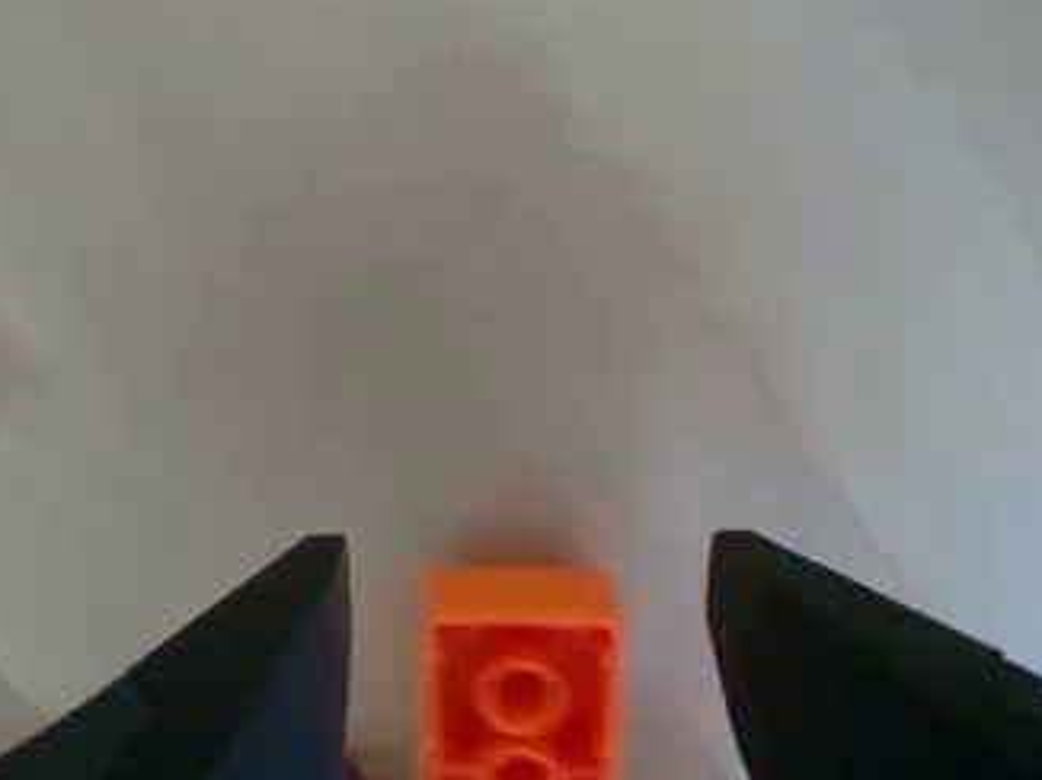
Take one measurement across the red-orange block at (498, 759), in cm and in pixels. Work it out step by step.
Physical size ~ 2.7 cm
Edge pixels: (426, 759), (615, 759)
Size in the image = 615 - 426 = 189 px
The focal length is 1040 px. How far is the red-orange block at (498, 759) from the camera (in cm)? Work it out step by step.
Distance from the camera = focal length * physical size / size in the image = 1040 * 2.7 / 189 = 14.9 cm
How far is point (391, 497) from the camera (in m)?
0.163
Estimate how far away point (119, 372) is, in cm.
16.0
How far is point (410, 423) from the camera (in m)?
0.160
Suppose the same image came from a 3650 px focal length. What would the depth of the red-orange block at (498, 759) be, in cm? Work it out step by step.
Distance from the camera = focal length * physical size / size in the image = 3650 * 2.7 / 189 = 52.1 cm
